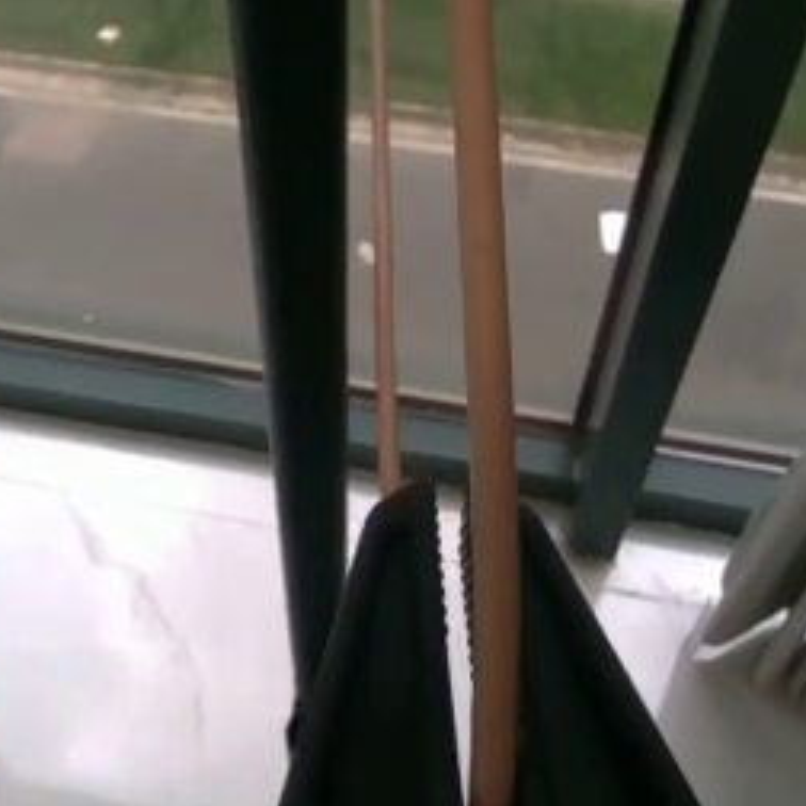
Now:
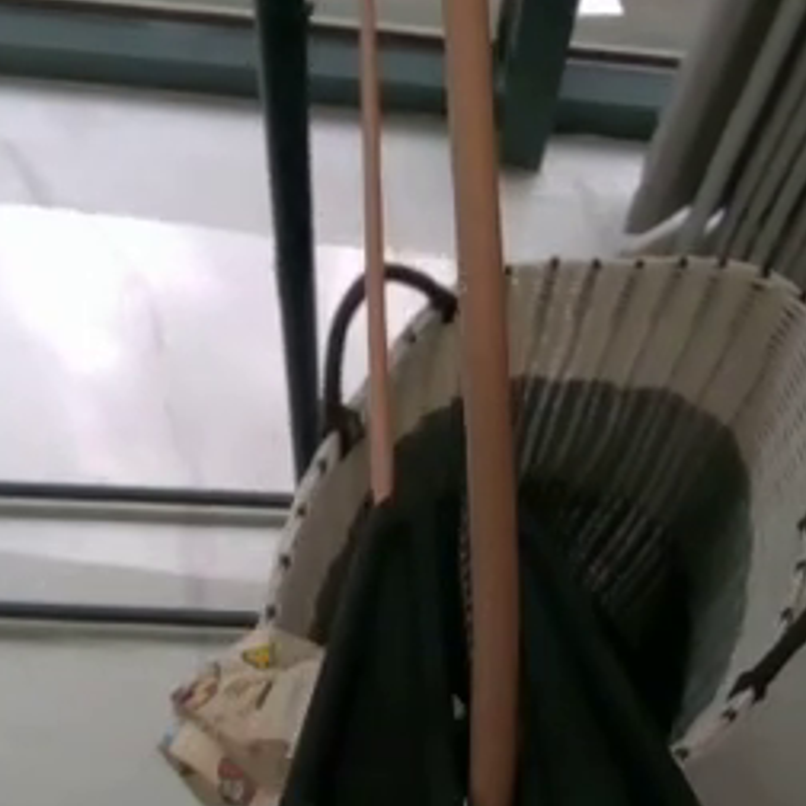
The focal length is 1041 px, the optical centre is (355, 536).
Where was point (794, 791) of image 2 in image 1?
out of view
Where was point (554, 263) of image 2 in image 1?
out of view
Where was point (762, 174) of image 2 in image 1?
out of view
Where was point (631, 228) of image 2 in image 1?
[711, 638]
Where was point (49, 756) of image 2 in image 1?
out of view
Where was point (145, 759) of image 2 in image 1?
out of view
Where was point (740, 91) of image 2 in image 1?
out of view
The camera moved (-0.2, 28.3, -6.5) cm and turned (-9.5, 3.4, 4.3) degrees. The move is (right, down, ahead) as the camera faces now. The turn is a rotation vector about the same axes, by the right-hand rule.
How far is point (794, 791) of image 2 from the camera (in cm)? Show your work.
Match in image 1: out of view, so can't triangulate
Depth by eye ≈ 109.5 cm
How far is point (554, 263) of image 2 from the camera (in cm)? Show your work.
Match in image 1: out of view, so can't triangulate
Depth by eye ≈ 77.3 cm
